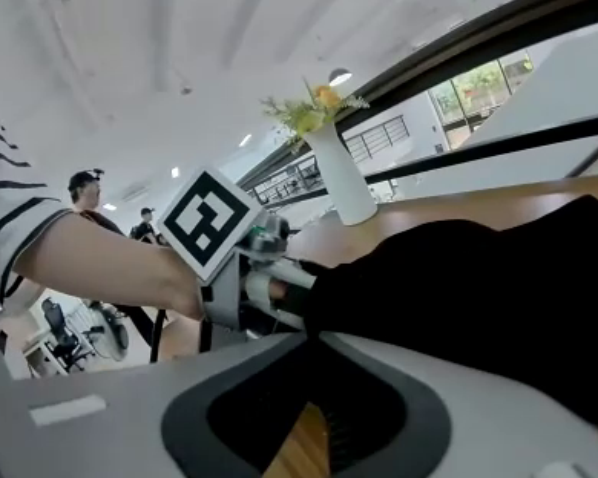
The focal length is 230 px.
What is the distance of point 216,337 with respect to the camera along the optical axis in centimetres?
17.8

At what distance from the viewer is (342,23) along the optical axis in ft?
10.165

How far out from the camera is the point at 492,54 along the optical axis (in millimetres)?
245

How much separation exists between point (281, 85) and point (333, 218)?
14.915 ft

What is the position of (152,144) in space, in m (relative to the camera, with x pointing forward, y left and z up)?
(3.837, 2.813, 1.737)

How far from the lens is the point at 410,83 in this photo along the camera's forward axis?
0.390 meters

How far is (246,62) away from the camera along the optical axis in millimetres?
3365

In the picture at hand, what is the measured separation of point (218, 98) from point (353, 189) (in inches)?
170.61

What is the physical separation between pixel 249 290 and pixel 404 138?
655.8 centimetres

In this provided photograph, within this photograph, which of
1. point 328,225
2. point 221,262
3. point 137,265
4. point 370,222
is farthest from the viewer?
point 328,225

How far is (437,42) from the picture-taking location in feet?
0.972

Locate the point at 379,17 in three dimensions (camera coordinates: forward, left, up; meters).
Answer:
(3.023, -1.427, 4.049)

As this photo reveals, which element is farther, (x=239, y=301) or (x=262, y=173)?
(x=262, y=173)

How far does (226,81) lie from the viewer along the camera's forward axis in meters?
3.501

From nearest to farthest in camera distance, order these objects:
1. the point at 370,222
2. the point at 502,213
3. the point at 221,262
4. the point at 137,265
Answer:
the point at 221,262
the point at 137,265
the point at 502,213
the point at 370,222

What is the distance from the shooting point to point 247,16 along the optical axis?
2.510 m

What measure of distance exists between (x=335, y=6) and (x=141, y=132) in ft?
12.923

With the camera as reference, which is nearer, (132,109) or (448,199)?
(448,199)

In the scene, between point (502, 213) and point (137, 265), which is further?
point (502, 213)

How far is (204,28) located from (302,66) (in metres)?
2.115

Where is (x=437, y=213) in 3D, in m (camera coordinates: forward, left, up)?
(0.363, -0.242, 0.041)

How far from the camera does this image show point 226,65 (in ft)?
10.589

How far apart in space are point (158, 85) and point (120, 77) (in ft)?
2.029
